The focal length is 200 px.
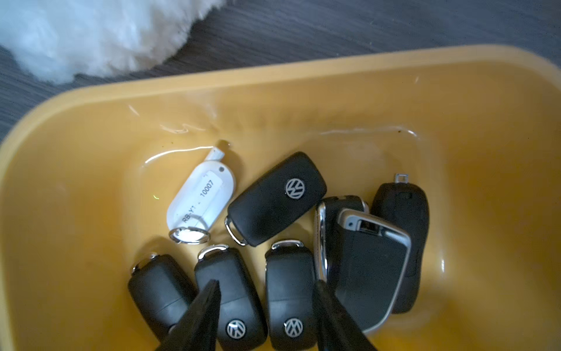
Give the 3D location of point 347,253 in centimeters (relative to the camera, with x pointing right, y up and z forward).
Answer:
(4.2, -4.0, 11.0)

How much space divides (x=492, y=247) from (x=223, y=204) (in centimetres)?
16.3

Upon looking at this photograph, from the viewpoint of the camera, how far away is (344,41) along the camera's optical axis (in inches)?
5.24

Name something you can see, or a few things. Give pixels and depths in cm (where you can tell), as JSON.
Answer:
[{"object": "car key", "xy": [289, 292], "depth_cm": 12.0}, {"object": "storage box", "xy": [304, 66]}]

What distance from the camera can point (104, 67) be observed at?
0.299 ft

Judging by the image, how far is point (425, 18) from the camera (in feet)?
0.432

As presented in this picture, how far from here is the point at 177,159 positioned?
0.440ft

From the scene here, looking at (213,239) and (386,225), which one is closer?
(386,225)

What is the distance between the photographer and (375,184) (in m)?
0.132

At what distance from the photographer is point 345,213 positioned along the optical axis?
11.3 centimetres

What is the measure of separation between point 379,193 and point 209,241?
0.116 meters

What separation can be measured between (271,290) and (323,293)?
48 mm

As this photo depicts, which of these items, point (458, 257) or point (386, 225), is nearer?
point (386, 225)

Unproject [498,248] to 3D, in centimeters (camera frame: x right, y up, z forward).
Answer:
(13.1, -3.9, 11.3)

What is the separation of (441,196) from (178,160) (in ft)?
0.582

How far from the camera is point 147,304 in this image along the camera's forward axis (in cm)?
12.2

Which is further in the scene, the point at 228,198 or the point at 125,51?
the point at 228,198

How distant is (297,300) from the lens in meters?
0.120
